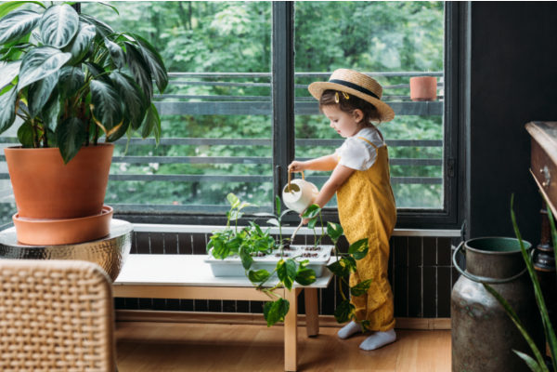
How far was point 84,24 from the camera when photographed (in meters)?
1.56

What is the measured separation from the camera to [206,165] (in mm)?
2629

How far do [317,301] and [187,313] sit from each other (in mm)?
684

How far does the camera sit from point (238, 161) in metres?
2.61

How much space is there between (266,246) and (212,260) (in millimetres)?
230

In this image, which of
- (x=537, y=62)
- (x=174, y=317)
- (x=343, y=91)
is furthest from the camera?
(x=174, y=317)

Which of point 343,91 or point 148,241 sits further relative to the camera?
point 148,241

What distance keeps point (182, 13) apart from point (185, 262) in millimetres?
1212

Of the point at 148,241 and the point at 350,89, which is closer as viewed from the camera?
the point at 350,89

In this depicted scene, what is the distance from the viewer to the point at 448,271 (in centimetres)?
243

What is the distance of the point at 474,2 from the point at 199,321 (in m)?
1.88

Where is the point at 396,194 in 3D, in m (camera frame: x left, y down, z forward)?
(-0.57, 0.04, 2.50)

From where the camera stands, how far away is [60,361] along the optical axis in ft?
2.42

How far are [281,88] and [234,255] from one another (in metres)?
0.86

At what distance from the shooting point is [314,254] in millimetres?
2193

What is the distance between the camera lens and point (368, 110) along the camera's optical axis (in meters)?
2.25

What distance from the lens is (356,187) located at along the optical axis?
2.24 m

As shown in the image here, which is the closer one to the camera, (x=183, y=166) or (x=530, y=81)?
(x=530, y=81)

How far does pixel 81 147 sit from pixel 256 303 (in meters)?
1.28

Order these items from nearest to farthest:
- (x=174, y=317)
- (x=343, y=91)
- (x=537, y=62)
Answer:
(x=537, y=62)
(x=343, y=91)
(x=174, y=317)

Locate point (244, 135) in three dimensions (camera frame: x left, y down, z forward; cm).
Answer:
(17, -25, 259)

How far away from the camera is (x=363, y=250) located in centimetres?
212

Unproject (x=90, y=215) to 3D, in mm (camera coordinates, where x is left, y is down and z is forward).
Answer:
(627, 98, 1723)
